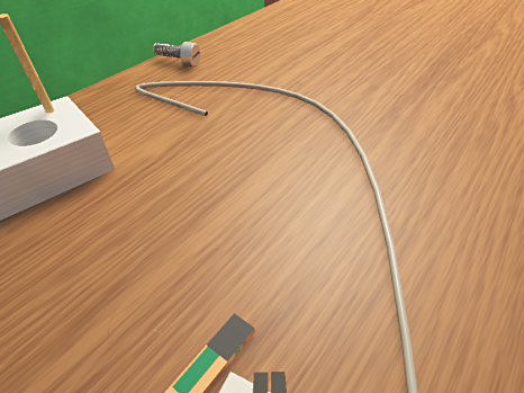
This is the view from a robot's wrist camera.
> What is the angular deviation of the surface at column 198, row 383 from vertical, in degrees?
Roughly 90°.
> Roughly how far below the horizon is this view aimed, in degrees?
Roughly 44°.
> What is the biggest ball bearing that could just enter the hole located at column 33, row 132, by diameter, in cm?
Roughly 3.1 cm.
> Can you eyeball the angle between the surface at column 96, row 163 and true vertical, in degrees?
Roughly 0°.
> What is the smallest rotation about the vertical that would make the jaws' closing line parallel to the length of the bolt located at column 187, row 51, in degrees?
Roughly 20°.
